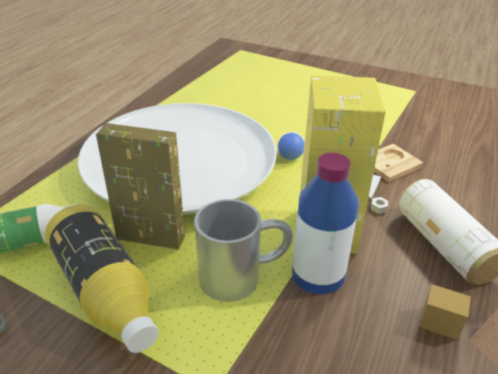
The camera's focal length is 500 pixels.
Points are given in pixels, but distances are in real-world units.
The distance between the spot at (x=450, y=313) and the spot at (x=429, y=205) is 14.5 centimeters.
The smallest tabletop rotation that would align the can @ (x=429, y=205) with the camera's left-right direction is 69 degrees.
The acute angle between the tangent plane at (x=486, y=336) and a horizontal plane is 45 degrees.
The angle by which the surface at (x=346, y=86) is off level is 0 degrees.
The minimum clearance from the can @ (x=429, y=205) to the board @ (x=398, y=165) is 6.2 centimeters.
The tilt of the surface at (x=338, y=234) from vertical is 0 degrees.
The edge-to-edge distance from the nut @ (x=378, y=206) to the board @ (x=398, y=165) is 5.0 centimeters.
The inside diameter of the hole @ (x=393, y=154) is 2.9 centimeters.
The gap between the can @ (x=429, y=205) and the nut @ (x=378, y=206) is 1.5 centimeters.
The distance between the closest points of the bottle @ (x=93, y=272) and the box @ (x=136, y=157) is 1.0 centimeters.
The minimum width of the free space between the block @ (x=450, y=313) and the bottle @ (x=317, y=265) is 8.4 centimeters.
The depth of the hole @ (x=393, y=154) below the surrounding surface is 0.7 centimeters.
